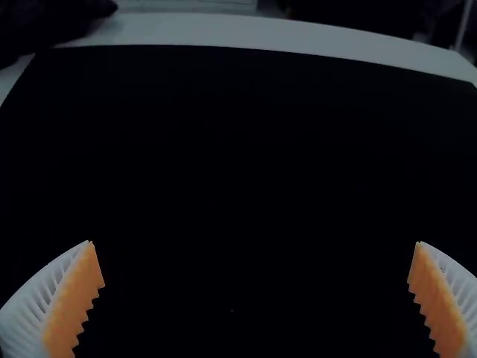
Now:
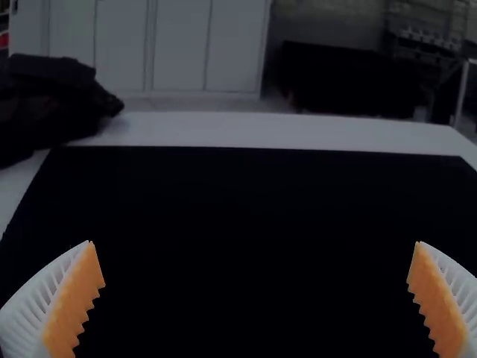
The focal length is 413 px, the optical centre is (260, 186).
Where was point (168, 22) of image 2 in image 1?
out of view
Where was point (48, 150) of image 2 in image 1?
[33, 54]
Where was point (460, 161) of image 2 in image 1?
[470, 88]
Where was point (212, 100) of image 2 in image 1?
[208, 9]
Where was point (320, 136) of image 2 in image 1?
[326, 43]
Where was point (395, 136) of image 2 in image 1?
[404, 53]
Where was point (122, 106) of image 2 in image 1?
[116, 7]
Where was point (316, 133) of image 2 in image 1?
[322, 41]
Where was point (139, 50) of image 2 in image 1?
out of view
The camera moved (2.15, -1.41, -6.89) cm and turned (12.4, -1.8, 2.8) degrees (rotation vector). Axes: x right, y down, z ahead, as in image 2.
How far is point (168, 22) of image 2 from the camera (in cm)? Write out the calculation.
Same point in image 1: out of view, so can't triangulate
Depth ≈ 317.9 cm
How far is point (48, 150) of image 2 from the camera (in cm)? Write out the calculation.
Same point in image 1: (33, 54)
Lens distortion: too large to triangulate
Depth ≈ 78.1 cm
